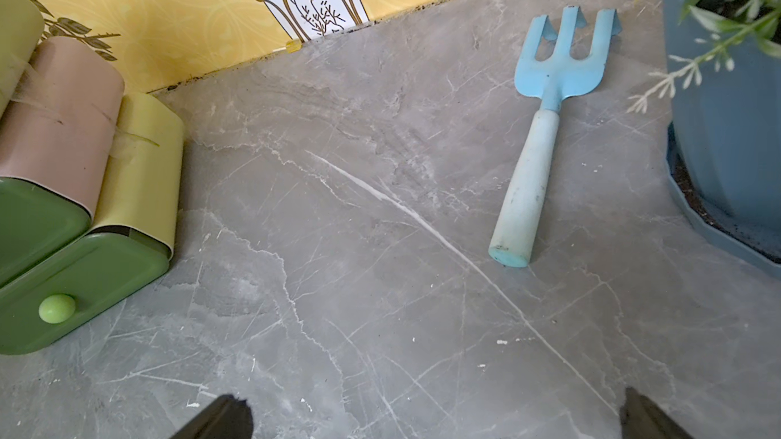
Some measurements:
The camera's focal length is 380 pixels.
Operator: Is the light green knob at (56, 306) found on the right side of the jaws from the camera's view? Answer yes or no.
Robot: No.
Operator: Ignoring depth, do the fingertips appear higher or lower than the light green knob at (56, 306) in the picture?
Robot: Lower.
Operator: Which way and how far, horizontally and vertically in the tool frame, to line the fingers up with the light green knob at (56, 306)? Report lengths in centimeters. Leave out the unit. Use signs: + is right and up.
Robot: -33.4, -15.0
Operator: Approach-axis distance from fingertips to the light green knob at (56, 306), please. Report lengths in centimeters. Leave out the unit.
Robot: 20.4
